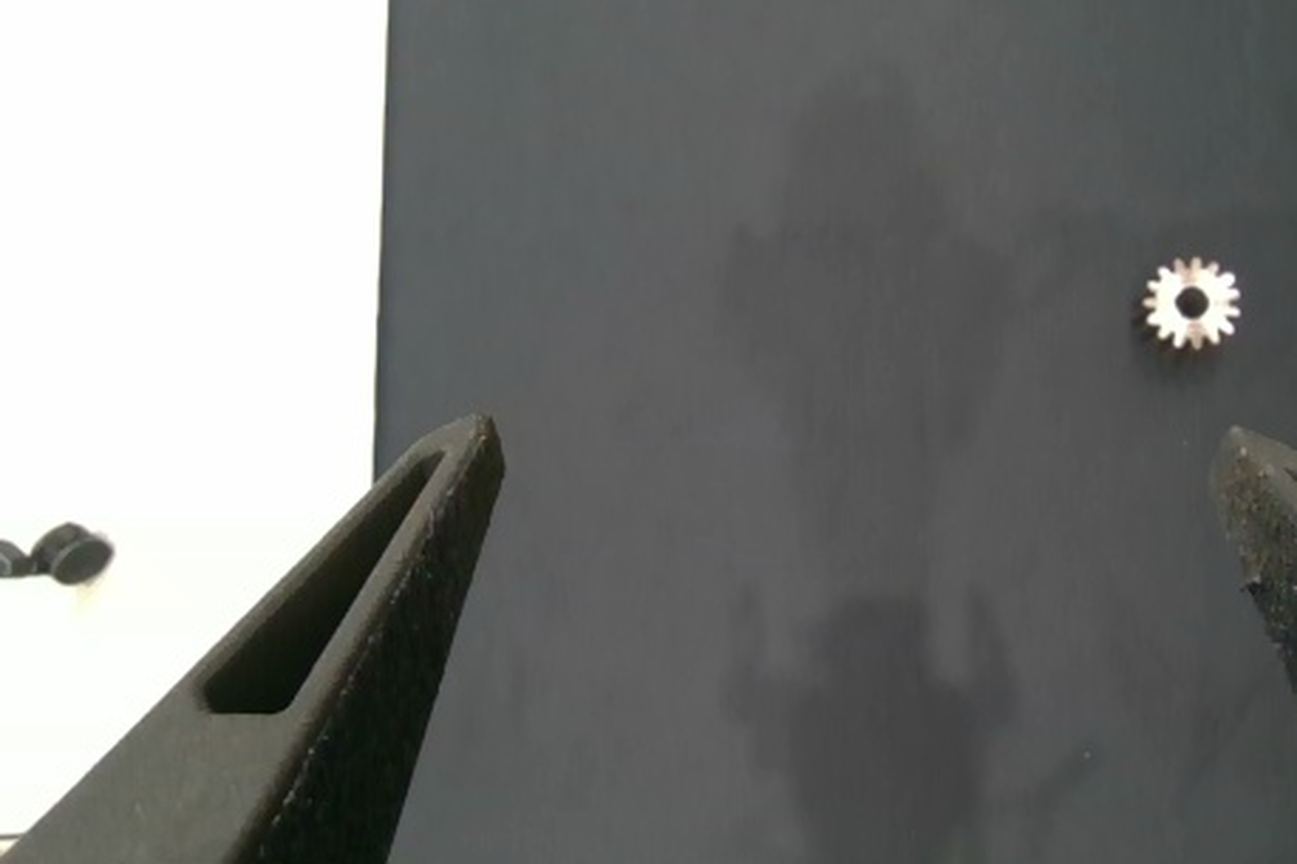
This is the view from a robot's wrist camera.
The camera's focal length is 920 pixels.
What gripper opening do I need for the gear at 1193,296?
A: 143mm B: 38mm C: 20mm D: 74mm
B
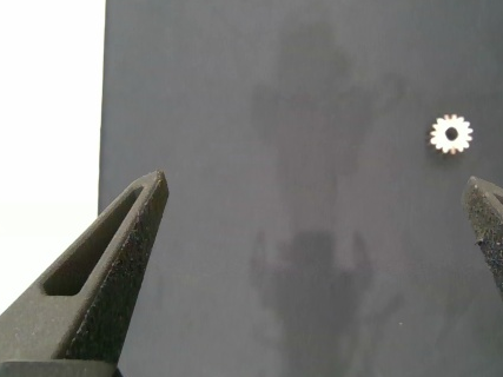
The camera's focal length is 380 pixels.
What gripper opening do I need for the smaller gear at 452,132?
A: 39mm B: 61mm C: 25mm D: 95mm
A
